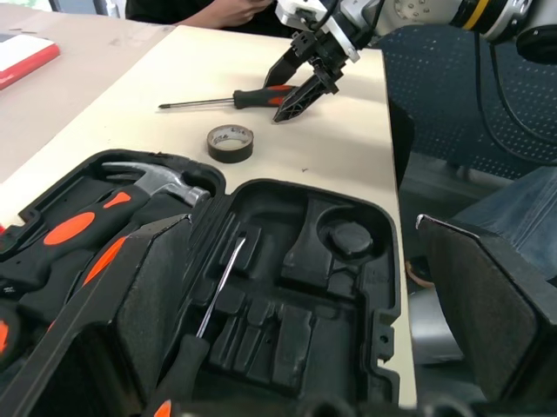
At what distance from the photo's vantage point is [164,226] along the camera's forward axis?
8.7cm

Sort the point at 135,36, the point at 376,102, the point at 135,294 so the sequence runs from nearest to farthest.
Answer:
the point at 135,294 < the point at 376,102 < the point at 135,36

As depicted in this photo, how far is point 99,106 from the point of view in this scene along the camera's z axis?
0.43 m

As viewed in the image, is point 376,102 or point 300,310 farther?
point 376,102

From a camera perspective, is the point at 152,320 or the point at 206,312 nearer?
the point at 152,320

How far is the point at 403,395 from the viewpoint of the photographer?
208 mm

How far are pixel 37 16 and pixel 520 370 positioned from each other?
0.84m

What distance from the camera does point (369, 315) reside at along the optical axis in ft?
0.74

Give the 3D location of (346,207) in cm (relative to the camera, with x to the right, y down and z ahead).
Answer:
(5.9, -0.1, 29.8)

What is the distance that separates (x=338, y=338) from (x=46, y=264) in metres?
0.21

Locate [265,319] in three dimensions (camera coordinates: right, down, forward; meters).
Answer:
(-0.008, 0.071, 0.219)

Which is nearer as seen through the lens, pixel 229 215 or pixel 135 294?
pixel 135 294

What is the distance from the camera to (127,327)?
0.06 meters

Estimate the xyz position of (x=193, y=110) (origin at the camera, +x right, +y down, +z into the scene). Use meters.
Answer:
(-0.107, -0.125, 0.436)

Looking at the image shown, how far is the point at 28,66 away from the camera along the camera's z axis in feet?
1.56

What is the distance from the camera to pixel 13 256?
0.25 metres

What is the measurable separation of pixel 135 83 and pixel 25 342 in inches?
14.75

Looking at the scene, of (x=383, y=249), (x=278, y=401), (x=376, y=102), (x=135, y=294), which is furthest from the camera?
(x=376, y=102)

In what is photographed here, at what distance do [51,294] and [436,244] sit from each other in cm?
23.7

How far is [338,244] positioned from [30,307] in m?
0.22

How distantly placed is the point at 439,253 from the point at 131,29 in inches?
27.39

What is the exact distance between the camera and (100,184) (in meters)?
0.30

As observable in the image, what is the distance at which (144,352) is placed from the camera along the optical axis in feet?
0.23
